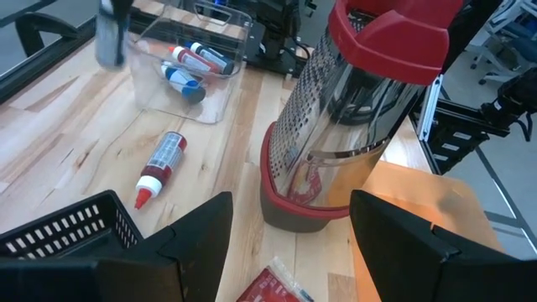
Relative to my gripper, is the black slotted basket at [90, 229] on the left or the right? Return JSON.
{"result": "left"}

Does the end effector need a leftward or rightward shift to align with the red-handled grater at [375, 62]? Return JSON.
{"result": "right"}

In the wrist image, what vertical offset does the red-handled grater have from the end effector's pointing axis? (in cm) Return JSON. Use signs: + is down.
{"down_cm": -5.1}

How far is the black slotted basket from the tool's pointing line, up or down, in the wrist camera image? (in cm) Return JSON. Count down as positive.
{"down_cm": 12.0}

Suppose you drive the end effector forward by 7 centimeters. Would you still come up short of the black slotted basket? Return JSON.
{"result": true}

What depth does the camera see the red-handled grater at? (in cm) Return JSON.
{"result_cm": 19.5}

